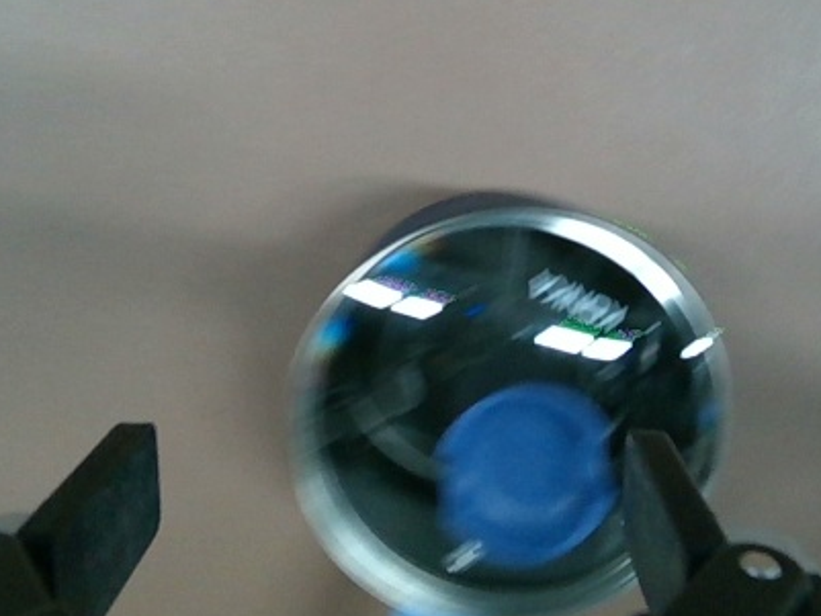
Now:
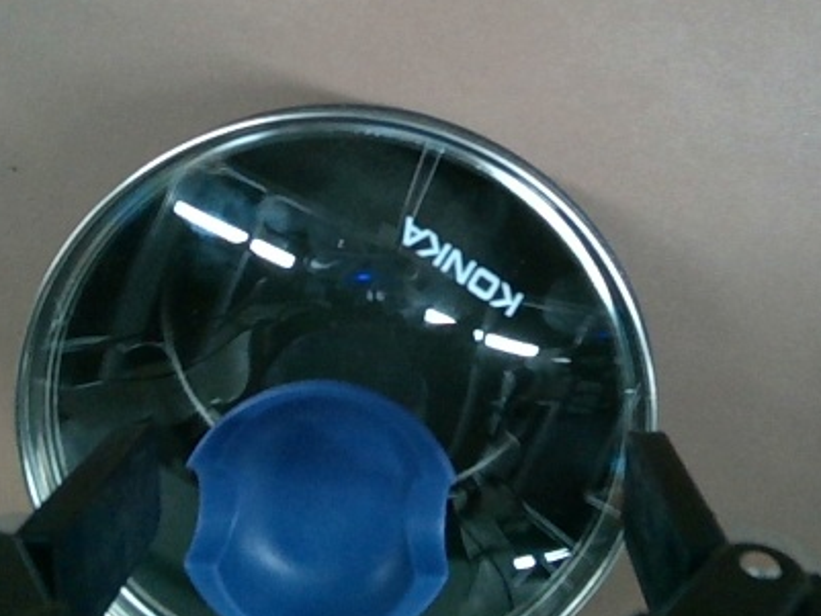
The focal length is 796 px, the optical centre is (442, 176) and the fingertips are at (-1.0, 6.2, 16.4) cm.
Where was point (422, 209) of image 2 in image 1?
[538, 271]
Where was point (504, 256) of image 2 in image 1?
[601, 291]
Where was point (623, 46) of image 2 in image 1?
[647, 114]
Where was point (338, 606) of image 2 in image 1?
[545, 536]
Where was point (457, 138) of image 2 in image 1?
[553, 217]
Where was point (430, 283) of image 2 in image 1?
[552, 319]
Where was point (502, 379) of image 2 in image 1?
[614, 370]
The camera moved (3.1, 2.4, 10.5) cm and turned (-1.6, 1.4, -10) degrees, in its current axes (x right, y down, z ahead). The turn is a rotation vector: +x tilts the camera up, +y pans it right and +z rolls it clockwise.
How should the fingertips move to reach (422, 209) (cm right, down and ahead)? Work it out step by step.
Match in image 1: (538, 271)
Lens distortion: small
With the camera's turn undone = (538, 271) rotated by (1.6, -1.4, 10) degrees = (502, 262)
Shift in x = 502 - 422 = 80 px
Pixels from centre = 502 - 442 = 60 px
Depth = (focal length * move right - pixels from centre * move ahead) / shift = (796 * 3.1 - 60 * 10.5) / 80 = (2467.6 - 630) / 80 = 1837.6 / 80 = 23.0 cm
Right of the camera = (x - centre x) * depth / focal length = (422 - 442) * 23.0 / 796 = -0.6 cm
Down from the camera = (y - centre y) * depth / focal length = (209 - 176) * 23.0 / 796 = 1.0 cm
Offset = (right, down, depth) - fingertips = (-0.6, 1.0, 23.0) - (-1.0, 6.2, 16.4) = (0.4, -5.2, 6.6) cm
Between the fingers? no
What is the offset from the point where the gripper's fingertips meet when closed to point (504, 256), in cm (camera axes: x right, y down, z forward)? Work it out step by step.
Match in image 1: (601, 291)
Lens distortion: small
With the camera's turn undone = (601, 291) rotated by (1.6, -1.4, 10) degrees = (560, 292)
Shift in x = 560 - 504 = 56 px
Pixels from centre = 560 - 442 = 118 px
Depth = (focal length * move right - pixels from centre * move ahead) / shift = (796 * 3.1 - 118 * 10.5) / 56 = (2467.6 - 1239) / 56 = 1228.6 / 56 = 21.9 cm
Right of the camera = (x - centre x) * depth / focal length = (504 - 442) * 21.9 / 796 = 1.7 cm
Down from the camera = (y - centre y) * depth / focal length = (256 - 176) * 21.9 / 796 = 2.2 cm
Offset = (right, down, depth) - fingertips = (1.7, 2.2, 21.9) - (-1.0, 6.2, 16.4) = (2.7, -4.0, 5.5) cm
Between the fingers? no
